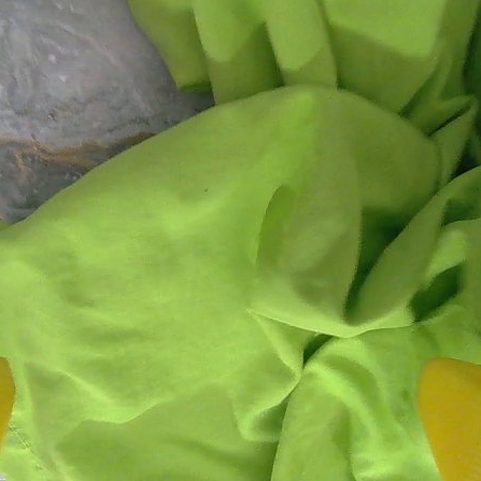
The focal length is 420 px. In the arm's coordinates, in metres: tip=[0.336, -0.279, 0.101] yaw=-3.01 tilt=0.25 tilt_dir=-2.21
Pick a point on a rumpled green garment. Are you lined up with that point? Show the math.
Rumpled green garment: at (160, 266)
Going straight down, the gripper lands at: (186, 285)
Error right in the image ≈ -0.008 m
Error up in the image ≈ 0.008 m
Image right, in the arm's axes = (cos(yaw), sin(yaw)) = (cos(-3.01), sin(-3.01)) = (-0.991, -0.131)
Image up, in the arm's axes = (-sin(yaw), cos(yaw)) = (0.131, -0.991)
Move = error right * image right + error up * image up = -0.008 * (-0.991, -0.131) + 0.008 * (0.131, -0.991) = (0.009, -0.007) m
Goal = tip + move = (0.336, -0.279) + (0.009, -0.007) = (0.345, -0.286) m
Distance to move = sqrt(0.009^2 + (-0.007)^2) = 0.011 m
Lined up (within 0.02 m)? 0.011 < 0.02, so yes
